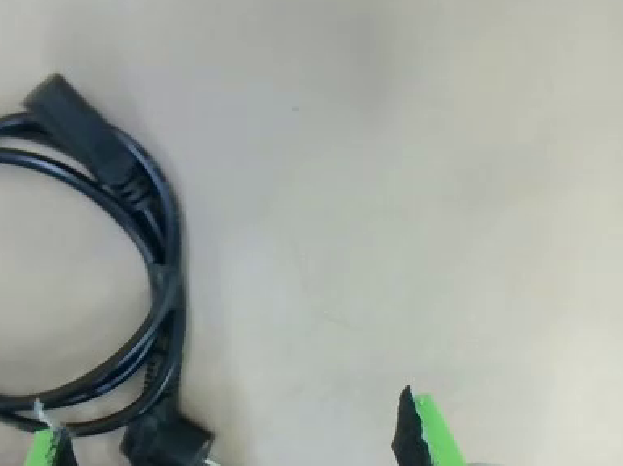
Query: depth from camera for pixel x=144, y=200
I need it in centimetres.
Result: It's about 21.6 cm away.
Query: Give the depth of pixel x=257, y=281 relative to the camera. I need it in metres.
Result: Maybe 0.242 m.
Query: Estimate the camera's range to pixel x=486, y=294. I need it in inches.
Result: It's 9.8 in away.
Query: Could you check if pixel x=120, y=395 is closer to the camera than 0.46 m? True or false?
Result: true
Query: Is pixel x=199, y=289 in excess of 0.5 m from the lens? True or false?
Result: false
